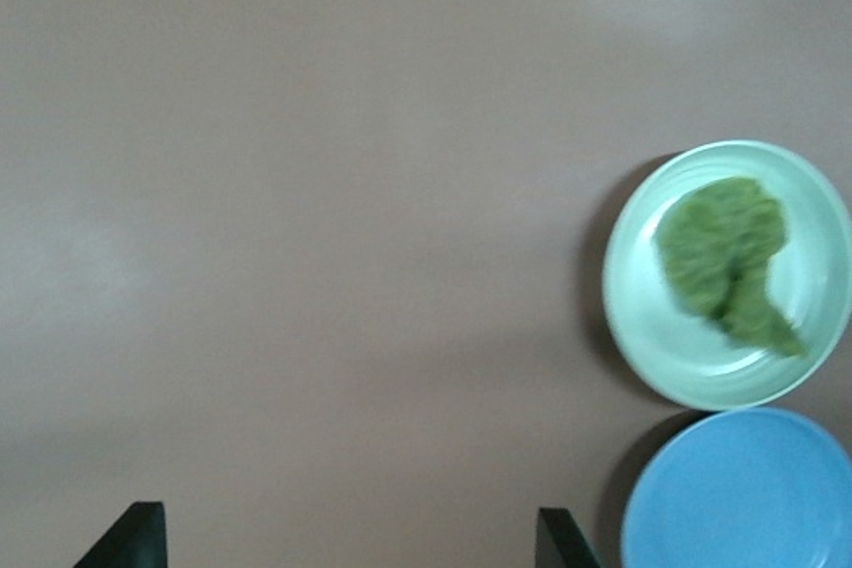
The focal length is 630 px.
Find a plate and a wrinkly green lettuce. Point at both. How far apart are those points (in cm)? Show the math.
Plate: pixel (672, 346), depth ≈ 47.7 cm
Wrinkly green lettuce: pixel (719, 236), depth ≈ 46.6 cm
Difference across the image ≈ 8.8 cm
Depth difference = 47.7 - 46.6 = 1.1 cm
Straight-line distance = √(difference across the image² + depth difference²) = √(8.8² + 1.1²) = 8.9 cm
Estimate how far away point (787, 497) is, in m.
0.504
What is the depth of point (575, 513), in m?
0.488
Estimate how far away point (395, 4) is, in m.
0.442
